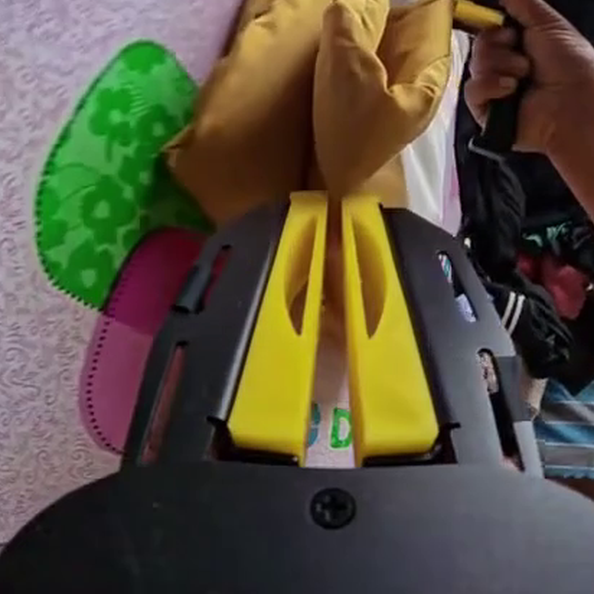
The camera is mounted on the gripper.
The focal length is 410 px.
The spot at (186, 215): more than 20 in from the lens or not? Reply YES or NO.
Answer: NO.
The spot at (117, 312): more than 20 in from the lens or not? Reply YES or NO.
Answer: NO.
The spot at (544, 250): more than 20 in from the lens or not? Reply YES or NO.
Answer: YES.
The spot at (92, 62): more than 14 in from the lens or not? Reply YES or NO.
Answer: NO.
The spot at (56, 117): more than 4 in from the lens or not? Reply YES or NO.
Answer: YES.
The spot at (134, 378): more than 6 in from the lens or not? Reply YES or NO.
Answer: YES.
Give me the depth of the spot at (88, 202). (in inches) Roughly is fine. Digits only.
Answer: 9
